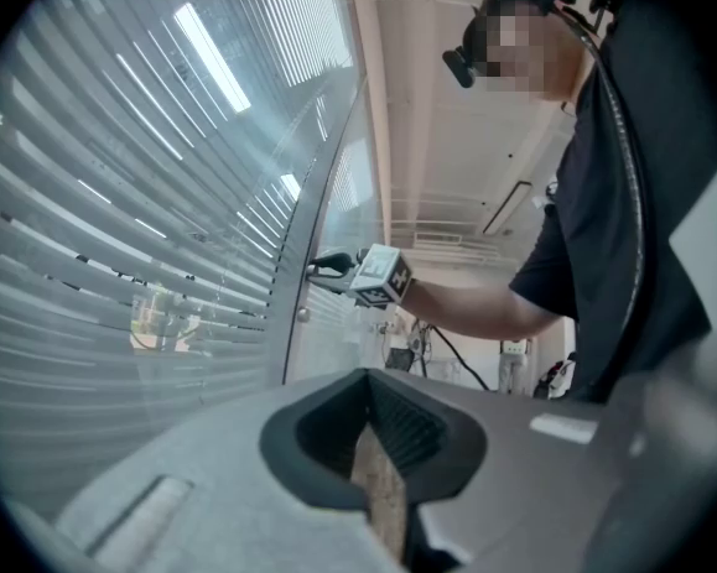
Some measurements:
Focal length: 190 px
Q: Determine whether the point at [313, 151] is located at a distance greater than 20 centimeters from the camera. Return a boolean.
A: True
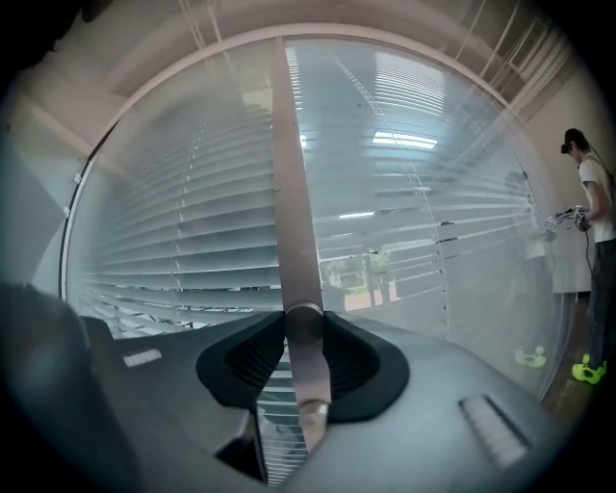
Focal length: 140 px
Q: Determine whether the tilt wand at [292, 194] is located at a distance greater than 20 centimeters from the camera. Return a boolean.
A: False
